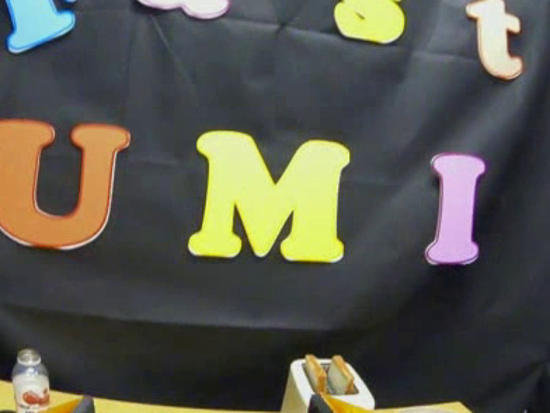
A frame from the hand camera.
Need depth of the spot at (275, 113) from the camera. -> About 38.0 inches
Can you tell if the spot at (382, 387) is more than 51 inches away from the camera? (yes/no) -> No
How far does the camera sit from the spot at (105, 372)? -> About 33.4 inches
Could you check if the spot at (507, 212) is closer to the camera than 90 inches? (yes/no) -> Yes
Please tell me the depth of the spot at (206, 243) as seen from the camera. -> About 37.1 inches
